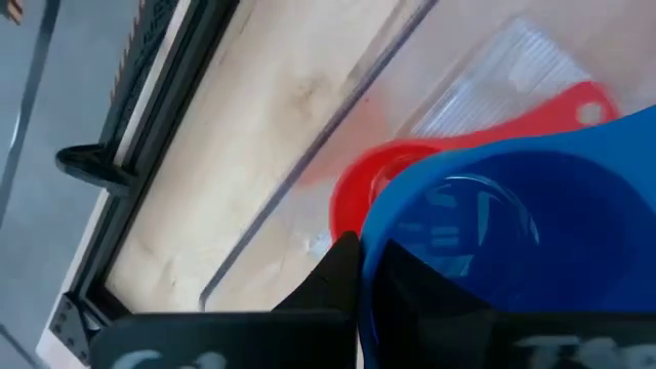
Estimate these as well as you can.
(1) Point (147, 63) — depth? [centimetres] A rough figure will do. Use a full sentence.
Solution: From where the picture was taken, point (147, 63) is about 25 centimetres away.
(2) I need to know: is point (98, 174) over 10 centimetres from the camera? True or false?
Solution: true
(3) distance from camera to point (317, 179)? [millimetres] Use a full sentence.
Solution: Point (317, 179) lies at roughly 241 millimetres from the camera.
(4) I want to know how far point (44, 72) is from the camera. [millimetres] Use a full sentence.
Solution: Point (44, 72) has a depth from the camera of 1248 millimetres.
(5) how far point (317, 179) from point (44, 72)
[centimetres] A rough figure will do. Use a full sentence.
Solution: The actual distance between point (317, 179) and point (44, 72) is close to 154 centimetres.
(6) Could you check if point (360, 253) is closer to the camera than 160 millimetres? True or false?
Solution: true
